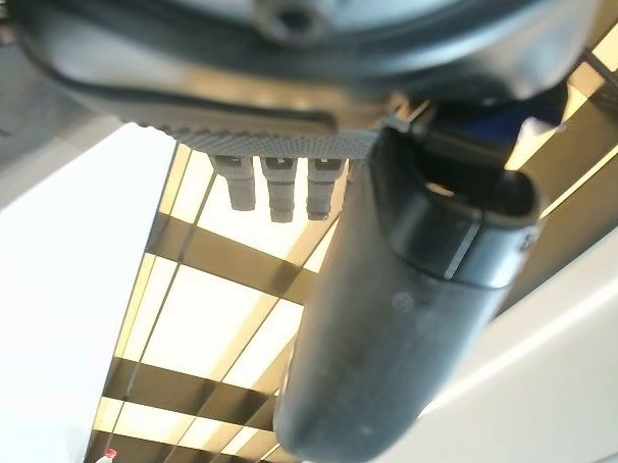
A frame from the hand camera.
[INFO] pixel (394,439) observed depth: 0.07 m
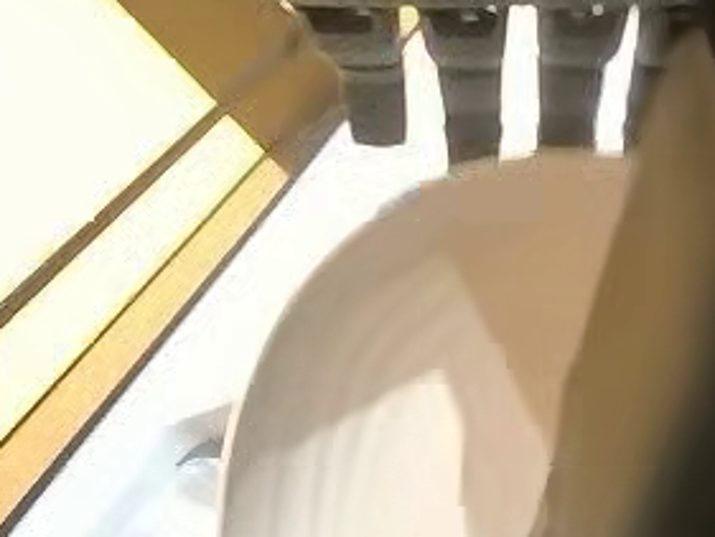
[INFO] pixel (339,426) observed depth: 0.14 m
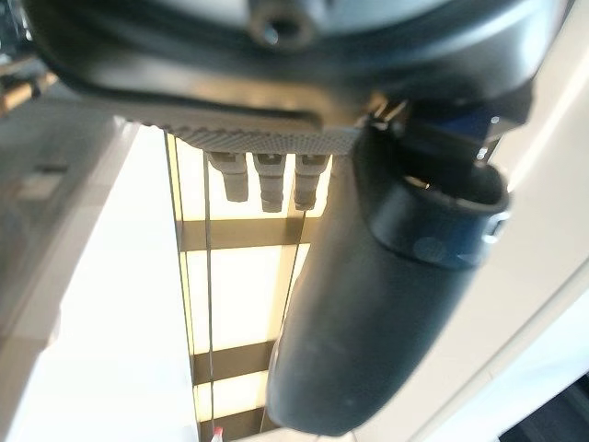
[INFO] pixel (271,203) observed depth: 0.17 m
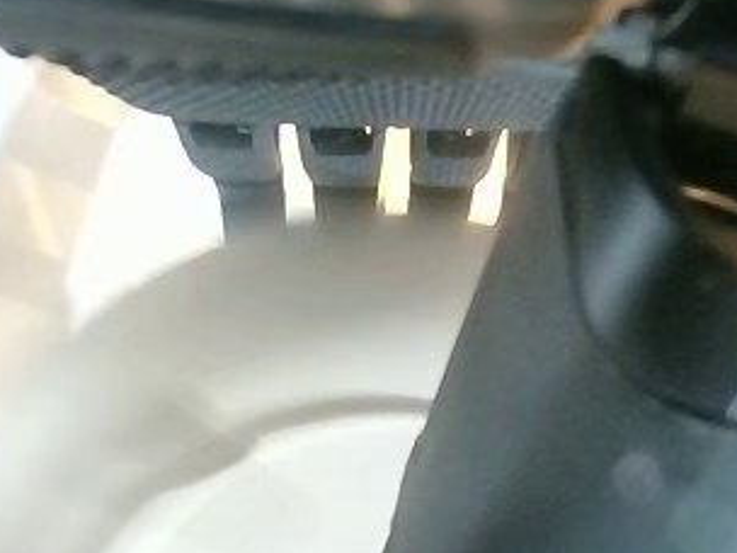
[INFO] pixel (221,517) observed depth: 0.13 m
